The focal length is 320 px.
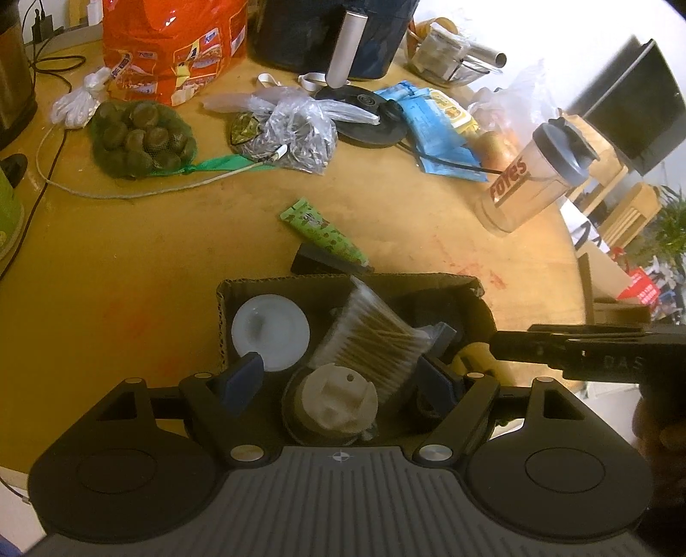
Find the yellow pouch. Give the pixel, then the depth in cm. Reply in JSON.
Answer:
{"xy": [469, 357], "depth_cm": 23.1}

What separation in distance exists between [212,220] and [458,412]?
0.983 ft

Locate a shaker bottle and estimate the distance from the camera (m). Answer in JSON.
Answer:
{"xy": [534, 175], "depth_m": 0.329}

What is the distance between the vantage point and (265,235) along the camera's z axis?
1.046ft

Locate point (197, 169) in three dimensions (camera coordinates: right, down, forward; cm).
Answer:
(-16.0, -13.2, 32.0)

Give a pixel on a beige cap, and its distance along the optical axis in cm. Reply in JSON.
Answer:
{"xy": [330, 405], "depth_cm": 18.6}

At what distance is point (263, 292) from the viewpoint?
0.224 meters

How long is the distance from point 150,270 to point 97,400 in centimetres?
13.3

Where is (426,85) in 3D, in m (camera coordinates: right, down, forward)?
(0.193, -0.444, 0.589)

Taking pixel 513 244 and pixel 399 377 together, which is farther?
pixel 513 244

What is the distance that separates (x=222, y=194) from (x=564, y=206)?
77.3 centimetres

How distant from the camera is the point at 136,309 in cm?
24.9

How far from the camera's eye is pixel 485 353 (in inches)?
9.08

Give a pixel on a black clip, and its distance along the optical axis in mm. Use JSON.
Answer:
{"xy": [324, 264], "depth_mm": 288}

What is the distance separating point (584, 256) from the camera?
53.9 cm

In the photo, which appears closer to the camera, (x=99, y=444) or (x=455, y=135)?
(x=99, y=444)

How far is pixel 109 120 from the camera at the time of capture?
10.60 inches

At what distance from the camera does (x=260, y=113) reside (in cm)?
33.4

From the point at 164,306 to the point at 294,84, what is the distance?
404mm

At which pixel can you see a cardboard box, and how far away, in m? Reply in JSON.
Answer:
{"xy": [343, 281], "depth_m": 0.239}

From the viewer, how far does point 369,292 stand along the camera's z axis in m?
0.235

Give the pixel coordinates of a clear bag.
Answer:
(296,133)
